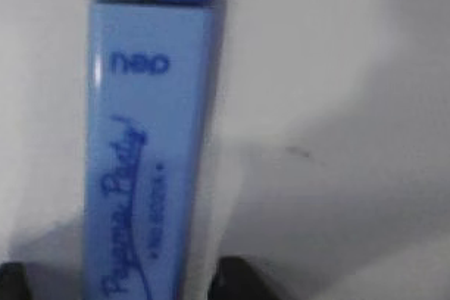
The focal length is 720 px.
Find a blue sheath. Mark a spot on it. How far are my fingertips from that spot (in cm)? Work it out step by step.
Where the fingertips would meet: at (116, 281), depth ≈ 12.1 cm
Blue sheath: at (152, 50), depth ≈ 10.7 cm
Forward = object depth - fingertip depth = 10.7 - 12.1 = -1.4 cm
Right of the fingertips ≈ 0.5 cm
Down from the fingertips ≈ -3.7 cm
Total distance = sqrt(forward^2 + right^2 + down^2) = sqrt((-1.4)^2 + 0.5^2 + (-3.7)^2) = 4.0 cm
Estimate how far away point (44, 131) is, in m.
0.12
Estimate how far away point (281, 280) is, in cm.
11.9
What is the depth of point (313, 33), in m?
0.11
